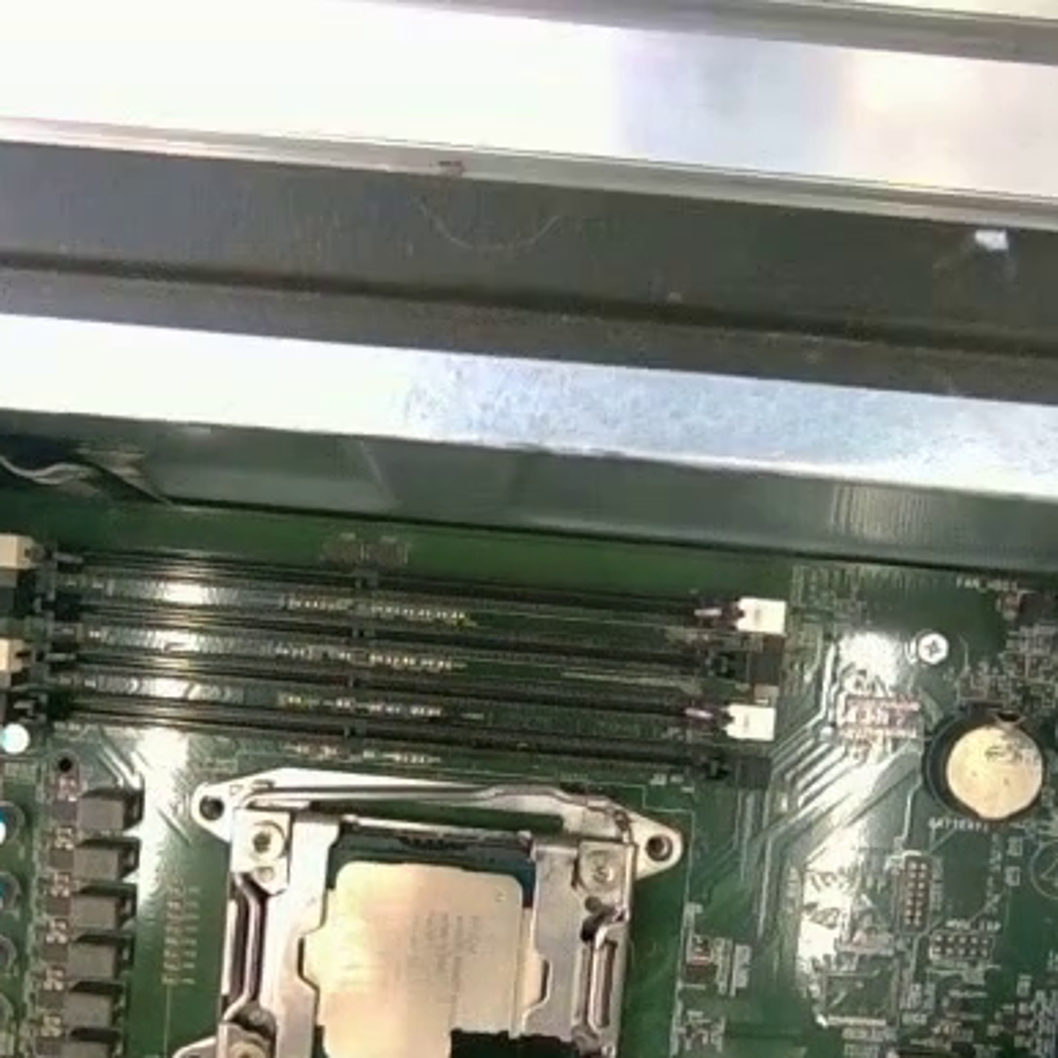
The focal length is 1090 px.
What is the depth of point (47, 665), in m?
0.22
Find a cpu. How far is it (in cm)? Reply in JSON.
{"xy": [422, 958], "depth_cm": 22.4}
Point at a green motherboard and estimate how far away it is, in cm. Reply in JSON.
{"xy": [846, 870], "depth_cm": 23.1}
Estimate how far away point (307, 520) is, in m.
0.22
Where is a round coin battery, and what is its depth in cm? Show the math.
Location: (985, 766)
Edge pixels: (925, 769), (1045, 769)
Apparent size = 1045 − 925 = 120 px
Real size ≈ 2.4 cm
Depth = focal length × real size ÷ apparent size = 1090 × 2.4 ÷ 120 = 21.8 cm
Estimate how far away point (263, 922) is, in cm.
22.8
